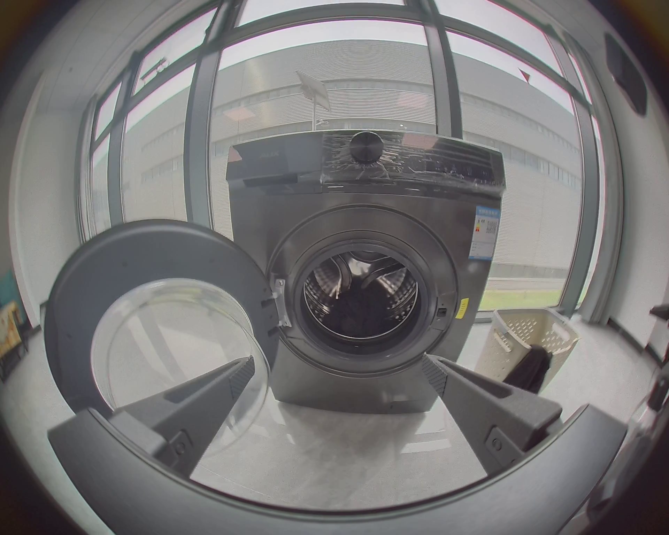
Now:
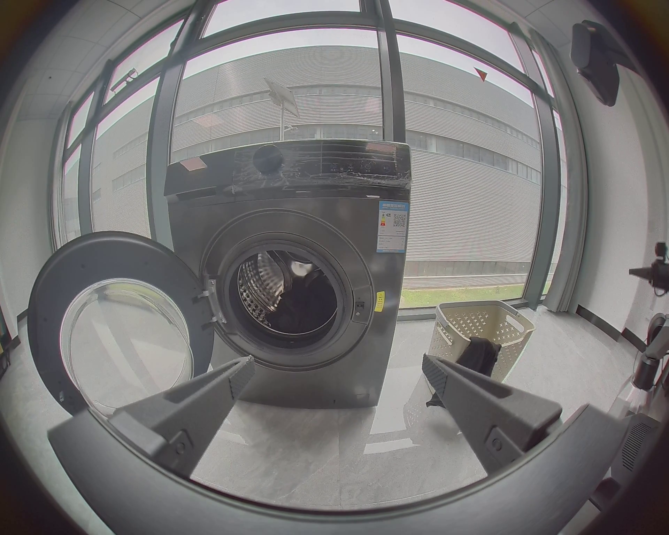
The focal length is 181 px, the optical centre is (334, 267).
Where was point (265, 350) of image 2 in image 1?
[331, 355]
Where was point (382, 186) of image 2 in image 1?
[481, 191]
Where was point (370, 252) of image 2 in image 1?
[462, 258]
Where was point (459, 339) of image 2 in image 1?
[518, 346]
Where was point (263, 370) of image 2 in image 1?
[322, 375]
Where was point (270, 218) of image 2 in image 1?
[362, 215]
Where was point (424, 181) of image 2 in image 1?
hidden
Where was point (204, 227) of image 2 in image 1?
[277, 220]
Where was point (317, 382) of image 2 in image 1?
[380, 388]
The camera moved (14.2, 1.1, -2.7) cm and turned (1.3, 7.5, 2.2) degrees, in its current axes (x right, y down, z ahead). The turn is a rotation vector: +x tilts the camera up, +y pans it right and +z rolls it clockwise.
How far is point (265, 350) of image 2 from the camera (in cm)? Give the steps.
Same point in image 1: (331, 355)
Lens distortion: too large to triangulate
Depth by eye ~ 47.3 cm
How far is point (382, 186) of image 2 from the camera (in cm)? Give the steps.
Same point in image 1: (481, 191)
Lens distortion: too large to triangulate
Depth by eye ~ 33.8 cm
